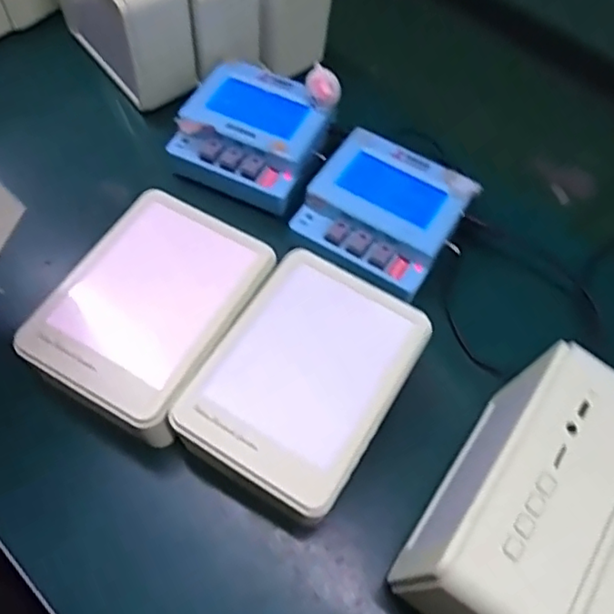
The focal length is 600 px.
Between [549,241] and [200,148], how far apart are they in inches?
10.89

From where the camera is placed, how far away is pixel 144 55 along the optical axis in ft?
1.53

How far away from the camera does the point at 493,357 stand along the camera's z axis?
0.42 metres

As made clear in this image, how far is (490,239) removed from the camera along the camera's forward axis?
1.459ft

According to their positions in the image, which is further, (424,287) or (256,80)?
(256,80)

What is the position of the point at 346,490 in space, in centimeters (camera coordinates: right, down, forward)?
(2.4, 11.2, 36.6)

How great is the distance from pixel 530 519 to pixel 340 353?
0.14 metres

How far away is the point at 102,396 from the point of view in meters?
0.33

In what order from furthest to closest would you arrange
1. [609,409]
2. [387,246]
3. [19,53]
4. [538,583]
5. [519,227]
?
[19,53] > [519,227] > [387,246] > [609,409] > [538,583]

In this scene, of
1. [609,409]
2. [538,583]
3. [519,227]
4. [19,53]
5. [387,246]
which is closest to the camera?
[538,583]

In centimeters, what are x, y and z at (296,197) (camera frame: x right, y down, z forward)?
(-0.8, -8.2, 44.7)

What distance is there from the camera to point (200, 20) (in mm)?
461

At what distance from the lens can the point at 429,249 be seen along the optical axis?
1.322ft

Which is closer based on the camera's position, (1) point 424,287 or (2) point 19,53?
(1) point 424,287

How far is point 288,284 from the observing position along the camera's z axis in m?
0.38

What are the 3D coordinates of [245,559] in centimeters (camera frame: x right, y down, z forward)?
(-3.6, 14.7, 34.8)

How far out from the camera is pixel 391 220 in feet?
1.36

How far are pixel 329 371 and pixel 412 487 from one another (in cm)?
9.0

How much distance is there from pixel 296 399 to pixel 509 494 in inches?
4.90

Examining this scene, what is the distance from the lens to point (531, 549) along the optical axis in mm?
256

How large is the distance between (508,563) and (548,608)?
22mm

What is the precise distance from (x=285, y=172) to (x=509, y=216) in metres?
0.17

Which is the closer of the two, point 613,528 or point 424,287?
point 613,528
